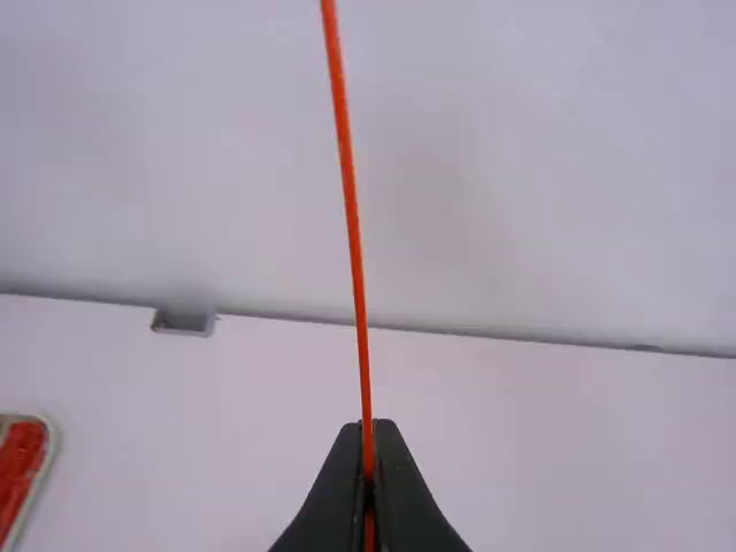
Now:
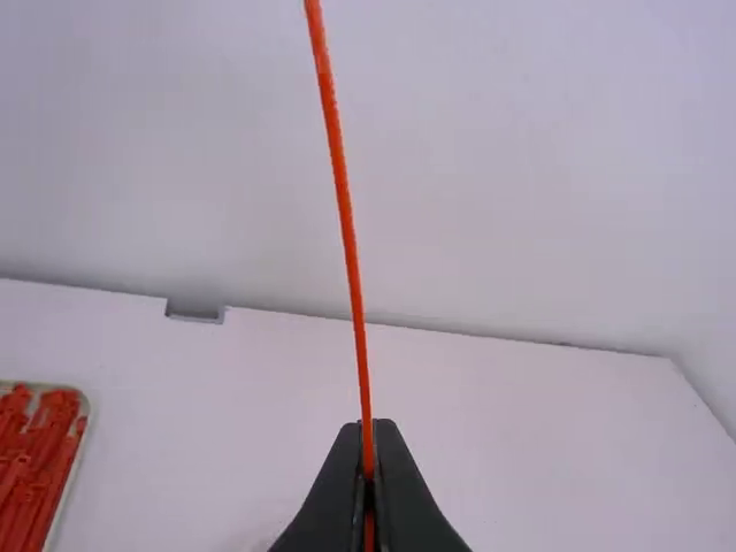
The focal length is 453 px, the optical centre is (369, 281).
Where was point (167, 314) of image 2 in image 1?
[152, 327]
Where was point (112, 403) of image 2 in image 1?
[78, 433]
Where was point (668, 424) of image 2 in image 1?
out of view
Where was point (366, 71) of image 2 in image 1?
[308, 39]
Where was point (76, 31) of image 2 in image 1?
out of view
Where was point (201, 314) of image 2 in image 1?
[189, 327]
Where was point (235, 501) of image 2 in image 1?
out of view
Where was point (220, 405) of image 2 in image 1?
[189, 435]
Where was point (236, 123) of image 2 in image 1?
[169, 123]
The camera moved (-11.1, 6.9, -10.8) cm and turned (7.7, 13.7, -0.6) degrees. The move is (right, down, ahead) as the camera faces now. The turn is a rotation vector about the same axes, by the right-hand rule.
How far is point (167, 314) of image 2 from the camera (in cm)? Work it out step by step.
Match in image 1: (152, 327)
Lens distortion: small
Corrected for the turn = (152, 327) rotated by (-7.7, -13.7, 0.6) degrees = (-11, 400)
Shift in x = -11 - 167 = -178 px
Pixels from centre = -11 - 369 = -380 px
Depth = (focal length × move right - pixels from centre × move ahead) / shift = (453 × (-11.1) - (-380) × (-10.8)) / (-178) = (-5028.3 - 4104) / (-178) = -9132.3 / (-178) = 51.3 cm
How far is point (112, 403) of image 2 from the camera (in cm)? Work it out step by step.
Match in image 1: (78, 433)
Lens distortion: small
Corrected for the turn = (78, 433) rotated by (-7.7, -13.7, 0.6) degrees = (-139, 545)
Shift in x = -139 - 112 = -251 px
Pixels from centre = -139 - 369 = -508 px
Depth = (focal length × move right - pixels from centre × move ahead) / shift = (453 × (-11.1) - (-508) × (-10.8)) / (-251) = (-5028.3 - 5486.4) / (-251) = -10514.7 / (-251) = 41.9 cm
